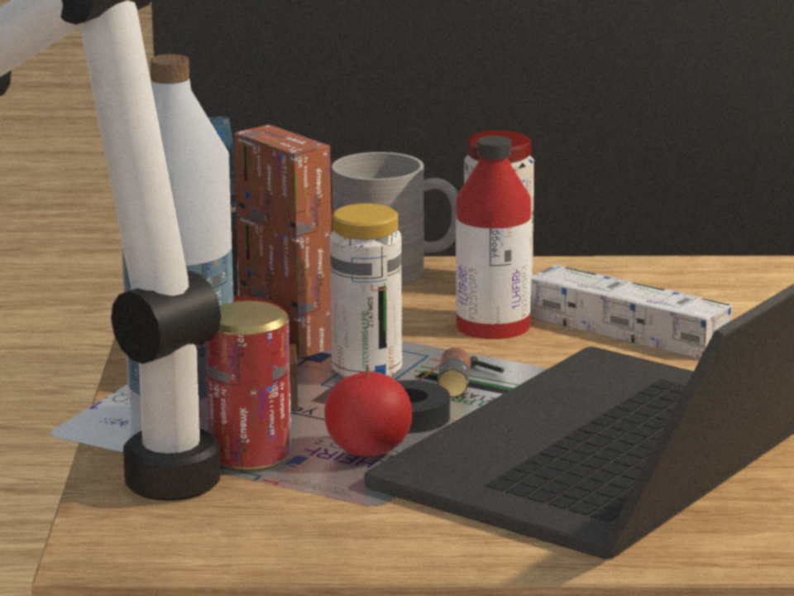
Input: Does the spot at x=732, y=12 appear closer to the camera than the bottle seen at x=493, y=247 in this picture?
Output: no
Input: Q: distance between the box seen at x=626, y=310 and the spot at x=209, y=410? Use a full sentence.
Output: The distance of the box seen at x=626, y=310 from the spot at x=209, y=410 is about 1.4 feet.
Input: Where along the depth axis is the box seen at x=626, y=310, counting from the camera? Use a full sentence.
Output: Seen from the camera, the box seen at x=626, y=310 lies at a depth of 7.5 feet.
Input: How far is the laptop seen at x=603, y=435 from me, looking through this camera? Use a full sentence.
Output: From the viewpoint of this photo, the laptop seen at x=603, y=435 is 6.8 feet away.
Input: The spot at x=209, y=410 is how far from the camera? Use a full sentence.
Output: Along the camera's viewing axis, the spot at x=209, y=410 is 6.7 feet out.
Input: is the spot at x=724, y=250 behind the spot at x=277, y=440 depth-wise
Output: yes
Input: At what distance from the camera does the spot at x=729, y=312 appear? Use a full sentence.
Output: The spot at x=729, y=312 is at a depth of 7.4 feet.
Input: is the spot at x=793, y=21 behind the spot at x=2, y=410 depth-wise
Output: no
